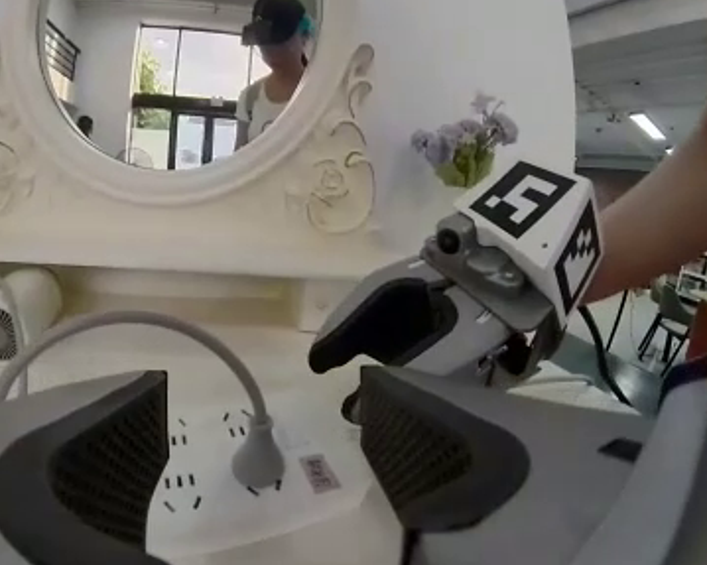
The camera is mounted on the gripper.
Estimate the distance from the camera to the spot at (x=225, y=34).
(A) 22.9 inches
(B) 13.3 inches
B
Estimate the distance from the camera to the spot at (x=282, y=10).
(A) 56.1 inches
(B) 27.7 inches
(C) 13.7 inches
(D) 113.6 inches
C
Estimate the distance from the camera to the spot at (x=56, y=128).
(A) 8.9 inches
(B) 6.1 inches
A
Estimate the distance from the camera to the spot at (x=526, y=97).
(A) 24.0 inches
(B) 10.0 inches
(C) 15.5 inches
A
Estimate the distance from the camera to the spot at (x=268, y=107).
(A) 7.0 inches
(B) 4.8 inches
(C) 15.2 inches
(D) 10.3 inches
C
